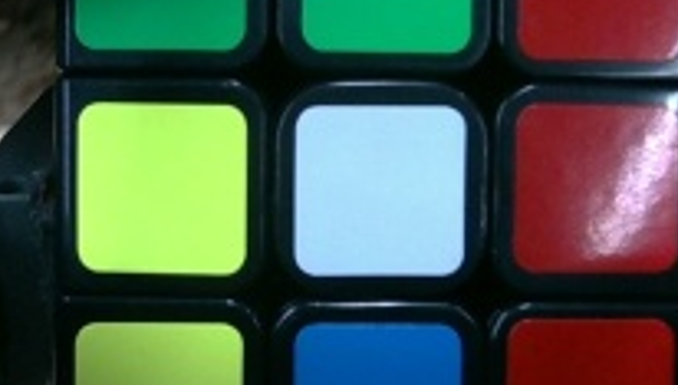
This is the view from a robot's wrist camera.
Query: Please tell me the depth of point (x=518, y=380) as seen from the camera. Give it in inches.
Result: 2.9 inches
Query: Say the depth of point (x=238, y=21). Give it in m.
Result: 0.068 metres
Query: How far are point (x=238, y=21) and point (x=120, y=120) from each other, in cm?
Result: 1.5 centimetres
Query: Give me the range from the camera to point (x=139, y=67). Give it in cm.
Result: 6.8 centimetres
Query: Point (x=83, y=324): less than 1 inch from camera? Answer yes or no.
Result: no
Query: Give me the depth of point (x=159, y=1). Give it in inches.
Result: 2.6 inches
